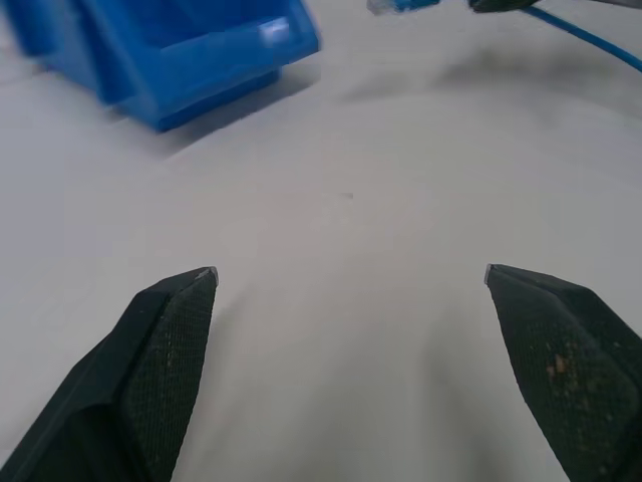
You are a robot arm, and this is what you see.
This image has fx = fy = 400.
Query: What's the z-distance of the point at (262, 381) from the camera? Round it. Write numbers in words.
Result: Eleven centimetres.
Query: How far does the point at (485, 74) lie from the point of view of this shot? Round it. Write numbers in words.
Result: Twenty-nine centimetres.
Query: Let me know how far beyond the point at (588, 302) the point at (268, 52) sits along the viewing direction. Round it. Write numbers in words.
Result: Fifteen centimetres.
